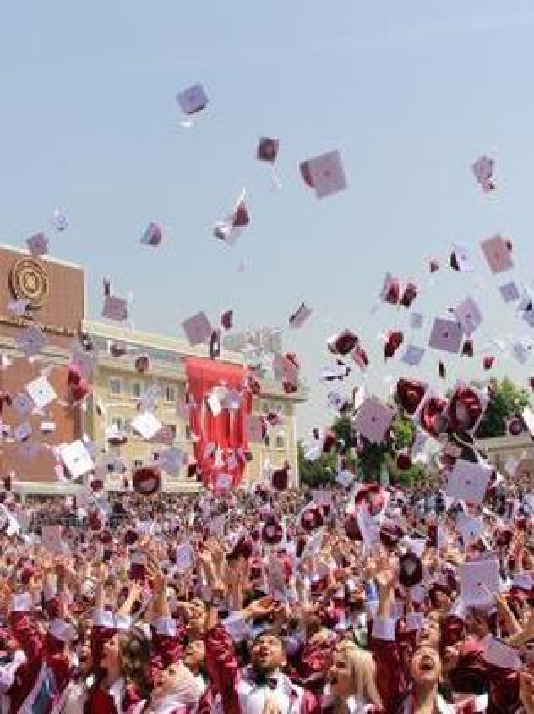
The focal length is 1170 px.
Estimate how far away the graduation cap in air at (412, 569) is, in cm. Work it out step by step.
Endpoints: (409, 550), (409, 588)
Actual size ≈ 21.3 cm
Apparent size = 588 − 550 = 38 px
Depth = focal length × actual size ÷ apparent size = 1170 × 21.3 ÷ 38 = 655.8 cm
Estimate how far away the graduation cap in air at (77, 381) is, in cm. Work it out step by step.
Endpoints: (77, 365), (78, 403)
Actual size ≈ 35.6 cm
Apparent size = √((78 − 77)² + (403 − 365)²) = 38 px
Depth = focal length × actual size ÷ apparent size = 1170 × 35.6 ÷ 38 = 1096.1 cm
